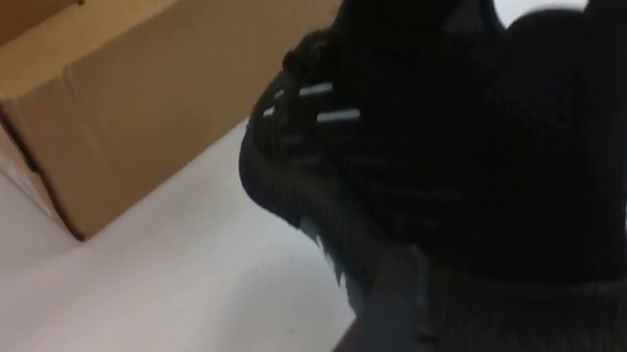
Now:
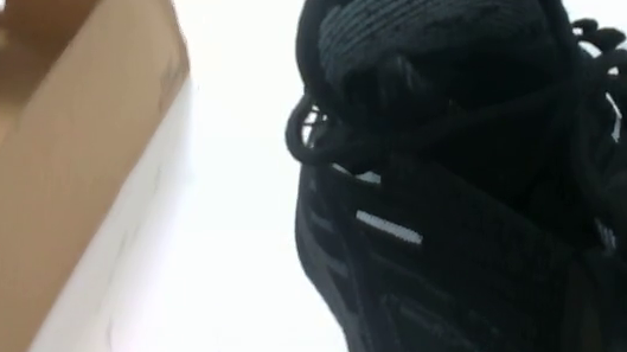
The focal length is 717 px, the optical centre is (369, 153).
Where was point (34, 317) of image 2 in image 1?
[196, 135]
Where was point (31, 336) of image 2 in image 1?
[188, 150]
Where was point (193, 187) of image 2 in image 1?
hidden
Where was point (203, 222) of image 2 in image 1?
hidden
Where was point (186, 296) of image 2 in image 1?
hidden
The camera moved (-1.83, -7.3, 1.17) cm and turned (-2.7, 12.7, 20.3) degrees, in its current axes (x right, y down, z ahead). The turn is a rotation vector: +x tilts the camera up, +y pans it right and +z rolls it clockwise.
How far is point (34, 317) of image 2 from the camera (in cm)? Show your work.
Same point in image 1: (196, 135)
Lens distortion: small
Corrected for the turn = (196, 135) rotated by (2.7, -12.7, -20.3) degrees = (17, 195)
Shift in y = 195 - 317 = -122 px
Pixels from centre = 195 - 153 = 42 px
Depth = (focal length · move down - pixels from centre · move ahead) / shift = (717 · (-7.3) - 42 · 1.17) / (-122) = (-5234.1 - 49.14) / (-122) = -5283.24 / (-122) = 43.3 cm
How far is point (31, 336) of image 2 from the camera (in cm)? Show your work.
Same point in image 1: (188, 150)
Lens distortion: small
Corrected for the turn = (188, 150) rotated by (2.7, -12.7, -20.3) degrees = (15, 213)
Shift in y = 213 - 336 = -123 px
Pixels from centre = 213 - 153 = 60 px
Depth = (focal length · move down - pixels from centre · move ahead) / shift = (717 · (-7.3) - 60 · 1.17) / (-123) = (-5234.1 - 70.2) / (-123) = -5304.3 / (-123) = 43.1 cm
